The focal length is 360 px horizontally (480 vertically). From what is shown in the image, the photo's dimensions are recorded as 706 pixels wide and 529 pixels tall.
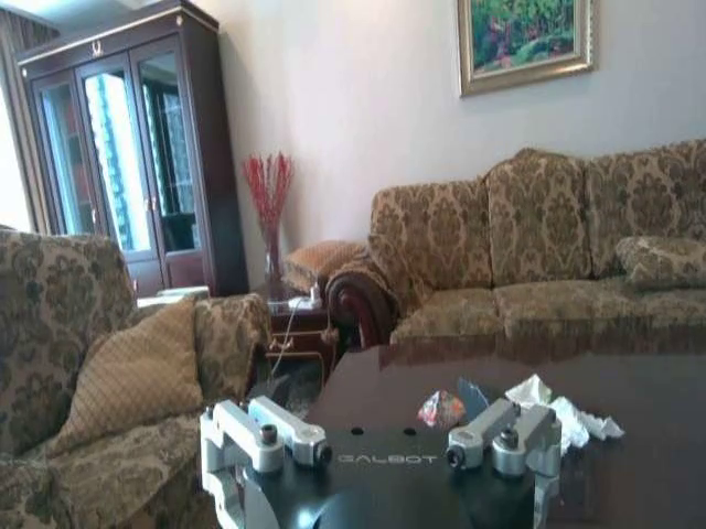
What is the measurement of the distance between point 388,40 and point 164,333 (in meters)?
1.99

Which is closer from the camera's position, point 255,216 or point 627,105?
point 627,105

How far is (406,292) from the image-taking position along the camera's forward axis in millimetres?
1861

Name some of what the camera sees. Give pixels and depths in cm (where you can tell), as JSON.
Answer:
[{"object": "crumpled white tissue", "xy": [557, 406]}, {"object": "small grey wrapper", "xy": [442, 410], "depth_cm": 78.9}]

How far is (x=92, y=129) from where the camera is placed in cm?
270.9

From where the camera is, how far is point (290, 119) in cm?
269.3

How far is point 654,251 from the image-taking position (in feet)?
5.35

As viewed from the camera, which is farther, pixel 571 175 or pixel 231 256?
pixel 231 256

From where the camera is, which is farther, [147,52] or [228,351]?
[147,52]

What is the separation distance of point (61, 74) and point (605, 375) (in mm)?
3652

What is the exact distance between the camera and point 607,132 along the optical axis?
2193 mm

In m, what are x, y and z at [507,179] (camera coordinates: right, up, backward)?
(0.893, 0.389, -2.132)

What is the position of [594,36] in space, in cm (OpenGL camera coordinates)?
(141.6, 103.0, -214.1)

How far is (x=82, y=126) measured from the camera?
269.4cm

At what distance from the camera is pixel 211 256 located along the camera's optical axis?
8.355ft

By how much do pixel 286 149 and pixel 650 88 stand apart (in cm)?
235.9

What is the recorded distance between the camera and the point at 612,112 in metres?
2.18

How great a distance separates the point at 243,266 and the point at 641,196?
263.5 cm
